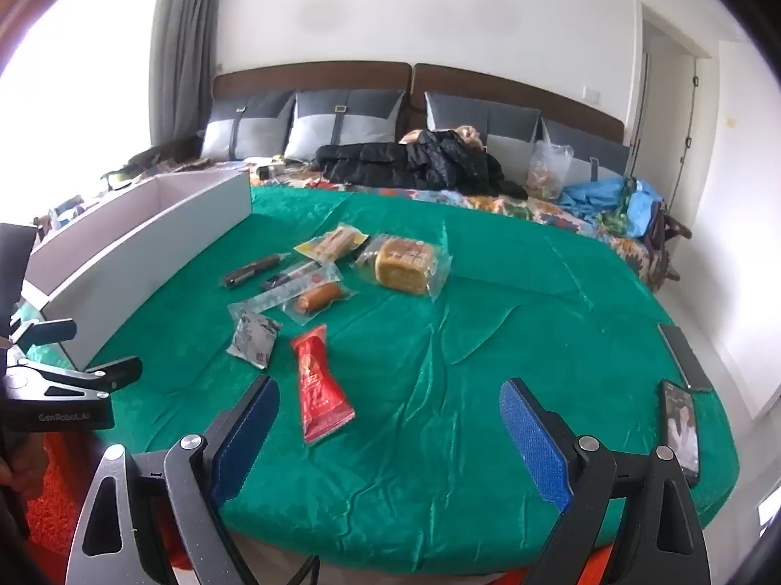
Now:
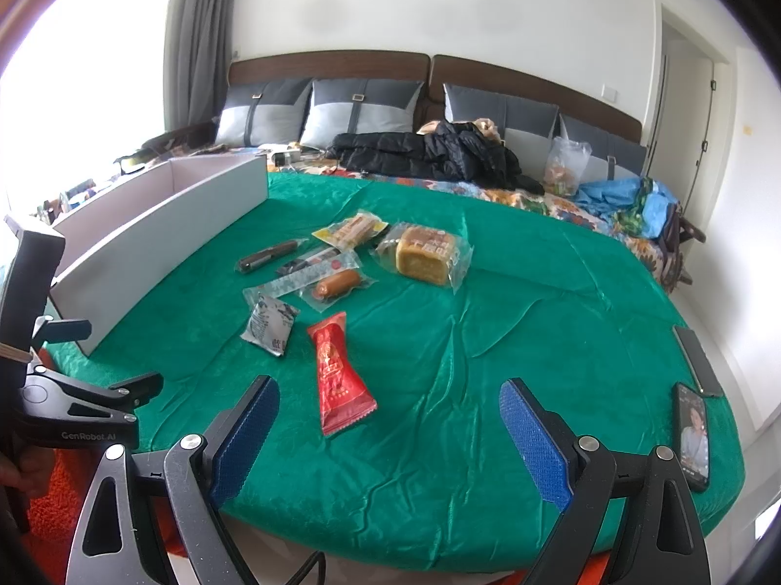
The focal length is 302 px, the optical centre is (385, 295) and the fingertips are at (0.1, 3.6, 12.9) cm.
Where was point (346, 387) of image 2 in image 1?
[326, 397]
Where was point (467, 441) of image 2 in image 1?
[447, 446]
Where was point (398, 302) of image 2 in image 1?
[378, 312]
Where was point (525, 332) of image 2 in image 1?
[505, 337]
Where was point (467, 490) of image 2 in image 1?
[448, 493]
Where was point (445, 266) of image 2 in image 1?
[423, 276]
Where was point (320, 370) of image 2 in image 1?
[301, 381]
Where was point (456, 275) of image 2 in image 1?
[435, 284]
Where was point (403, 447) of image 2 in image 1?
[384, 453]
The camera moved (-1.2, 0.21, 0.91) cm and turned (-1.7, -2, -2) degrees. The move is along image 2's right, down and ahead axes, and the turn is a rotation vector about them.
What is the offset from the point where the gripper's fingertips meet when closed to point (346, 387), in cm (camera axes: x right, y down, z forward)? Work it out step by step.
Same point in image 1: (326, 397)
Lens distortion: too large to triangulate
Depth by eye ≈ 21.8 cm
Right of the camera ≈ -2.9 cm
Down from the camera ≈ 6.9 cm
Offset = (right, down, depth) − fingertips = (-2.9, 6.9, 21.8) − (0.1, 3.6, 12.9) = (-3.0, 3.3, 8.9) cm
Between the fingers? no
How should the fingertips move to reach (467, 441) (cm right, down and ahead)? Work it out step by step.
Same point in image 1: (447, 446)
Lens distortion: too large to triangulate
Depth by eye ≈ 22.3 cm
Right of the camera ≈ 6.8 cm
Down from the camera ≈ 12.1 cm
Offset = (right, down, depth) − fingertips = (6.8, 12.1, 22.3) − (0.1, 3.6, 12.9) = (6.7, 8.5, 9.4) cm
Between the fingers? no
